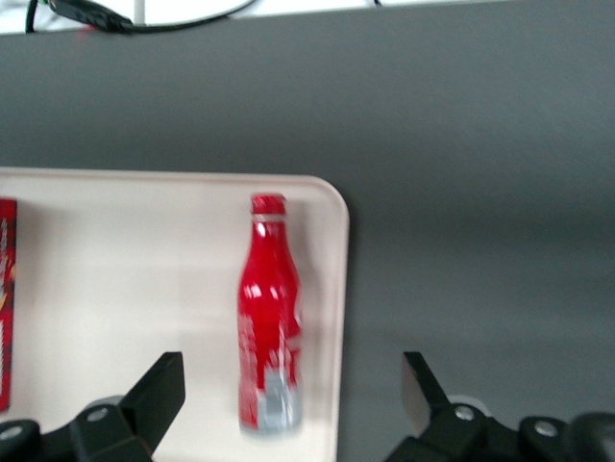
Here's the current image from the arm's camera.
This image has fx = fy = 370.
The distance from the camera to the bottle at (270, 318) is 29 cm.
The camera depth at the point at (169, 139) is 35 cm.
The tray at (144, 289) is at a depth of 35 cm.
Measured point to point, the bottle at (270, 318) and the tray at (144, 289) are 14 cm apart.
The point at (332, 232) appears at a camera distance of 33 cm.
From the lens, the point at (233, 410) is about 34 cm away.
